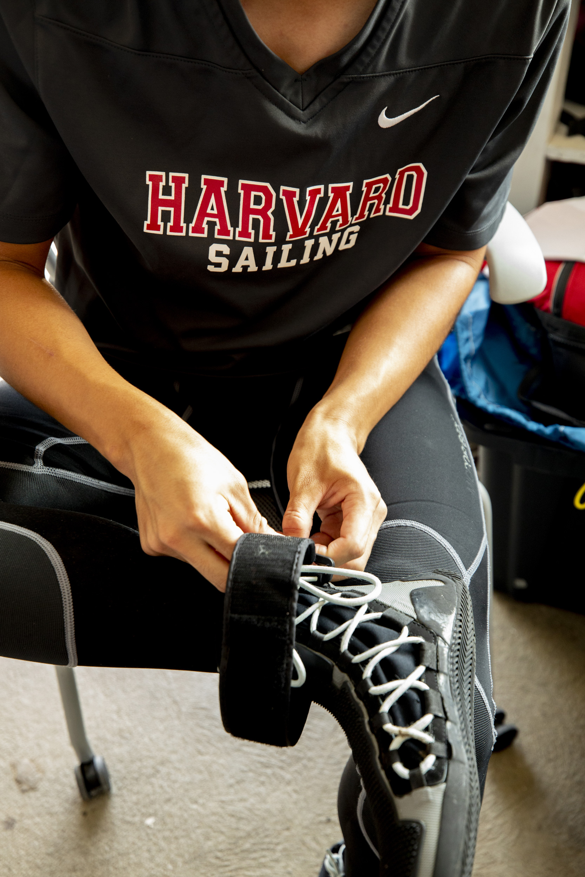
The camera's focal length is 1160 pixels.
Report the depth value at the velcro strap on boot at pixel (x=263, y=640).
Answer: 0.751 m
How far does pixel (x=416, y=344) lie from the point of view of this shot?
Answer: 0.990 m
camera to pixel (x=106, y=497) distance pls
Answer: 0.933 m
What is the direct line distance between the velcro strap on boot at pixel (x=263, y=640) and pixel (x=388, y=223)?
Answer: 0.385 m
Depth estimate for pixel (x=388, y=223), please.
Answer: 0.960 m
